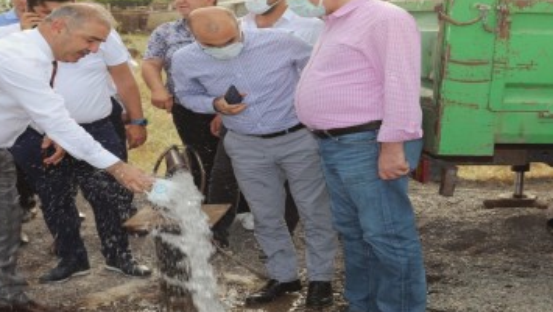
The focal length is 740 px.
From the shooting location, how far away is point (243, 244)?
17.4ft

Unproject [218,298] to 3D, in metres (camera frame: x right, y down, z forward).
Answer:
(-0.33, 0.81, 4.17)

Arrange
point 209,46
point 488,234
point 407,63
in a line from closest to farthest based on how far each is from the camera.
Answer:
point 407,63 → point 209,46 → point 488,234

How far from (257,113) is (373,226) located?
90 centimetres

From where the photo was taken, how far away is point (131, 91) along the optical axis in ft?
15.3

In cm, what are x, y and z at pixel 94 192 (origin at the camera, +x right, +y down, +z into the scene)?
(-111, 22, 443)

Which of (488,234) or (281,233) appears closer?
(281,233)

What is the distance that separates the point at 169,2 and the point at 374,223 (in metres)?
33.0

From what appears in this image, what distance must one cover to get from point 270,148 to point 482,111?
108 centimetres

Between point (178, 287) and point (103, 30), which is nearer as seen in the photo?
point (103, 30)

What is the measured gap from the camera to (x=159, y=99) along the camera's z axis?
489 cm

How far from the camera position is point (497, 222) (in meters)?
5.82

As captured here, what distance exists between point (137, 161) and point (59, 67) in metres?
4.30

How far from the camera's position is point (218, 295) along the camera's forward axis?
13.9ft

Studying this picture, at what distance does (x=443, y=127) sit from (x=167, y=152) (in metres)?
1.40

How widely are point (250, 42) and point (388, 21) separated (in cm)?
99

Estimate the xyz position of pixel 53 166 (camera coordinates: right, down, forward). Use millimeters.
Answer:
(-1337, 60, 4348)

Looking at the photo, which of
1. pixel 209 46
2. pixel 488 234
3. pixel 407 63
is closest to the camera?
pixel 407 63

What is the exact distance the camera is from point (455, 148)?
3.66m

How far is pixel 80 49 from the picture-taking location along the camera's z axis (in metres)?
3.30

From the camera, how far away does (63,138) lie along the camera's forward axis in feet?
10.6

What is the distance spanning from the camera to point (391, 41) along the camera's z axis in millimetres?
3154

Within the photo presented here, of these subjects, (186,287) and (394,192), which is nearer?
(394,192)
